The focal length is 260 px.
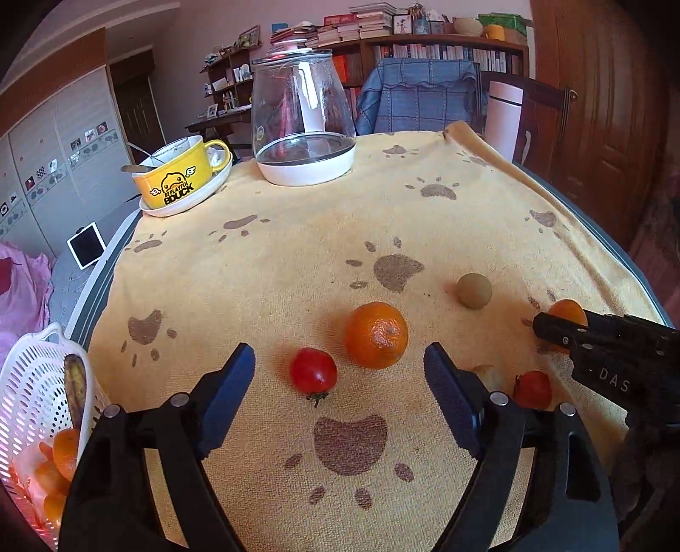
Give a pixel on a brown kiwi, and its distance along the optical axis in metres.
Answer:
(475, 290), 0.172 metres

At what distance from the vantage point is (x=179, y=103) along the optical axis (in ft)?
8.908

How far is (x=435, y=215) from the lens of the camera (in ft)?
0.870

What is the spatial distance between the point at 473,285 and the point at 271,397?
15.9 cm

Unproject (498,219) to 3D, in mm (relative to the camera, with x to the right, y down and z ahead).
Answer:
(186, -67, 256)

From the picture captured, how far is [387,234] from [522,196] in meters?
0.236

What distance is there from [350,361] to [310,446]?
6.2cm

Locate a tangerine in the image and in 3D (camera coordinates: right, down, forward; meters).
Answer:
(376, 334), at (0.022, 0.031, 0.142)

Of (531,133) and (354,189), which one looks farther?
(531,133)

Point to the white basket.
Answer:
(30, 382)

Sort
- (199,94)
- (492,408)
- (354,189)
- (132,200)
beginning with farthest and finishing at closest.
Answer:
(199,94) > (132,200) > (354,189) > (492,408)

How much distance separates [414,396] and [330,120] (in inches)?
12.98

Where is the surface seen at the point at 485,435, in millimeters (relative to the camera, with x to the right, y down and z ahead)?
(43, 46, 57)

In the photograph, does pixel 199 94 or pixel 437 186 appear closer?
pixel 437 186

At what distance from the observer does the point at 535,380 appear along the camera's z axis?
0.373 ft

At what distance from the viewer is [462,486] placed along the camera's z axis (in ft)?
0.321

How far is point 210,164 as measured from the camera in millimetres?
371

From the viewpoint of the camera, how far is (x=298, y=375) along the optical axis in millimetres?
137

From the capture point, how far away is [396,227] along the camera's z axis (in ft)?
0.839

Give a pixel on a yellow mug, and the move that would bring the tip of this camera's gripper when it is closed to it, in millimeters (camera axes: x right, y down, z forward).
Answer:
(177, 178), offset (-234, -179, 180)

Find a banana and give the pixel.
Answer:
(77,384)

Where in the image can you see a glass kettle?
(303, 123)

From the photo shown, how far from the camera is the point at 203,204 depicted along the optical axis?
0.344m
